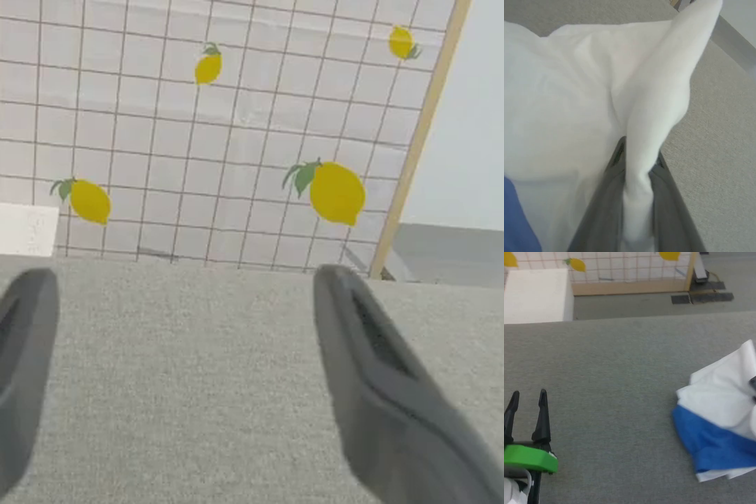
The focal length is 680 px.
**between the surface at (316, 495) and the surface at (102, 30) which is further from camera**
The surface at (102, 30) is further.

**what depth is the surface at (328, 158) at**
I'd estimate 93.0 cm.

**Which is farther out, the surface at (272, 162) or the surface at (20, 318)?**
The surface at (272, 162) is more distant.

**If you stretched a string from the surface at (316, 495) straight to the surface at (187, 175), how long would it be?**
Roughly 67.9 cm in a straight line.

**For this image, determine the depth of the surface at (187, 175).**
90.5 cm from the camera.

**How far does the camera sit from the surface at (360, 323)?**
Roughly 11.1 cm from the viewpoint.

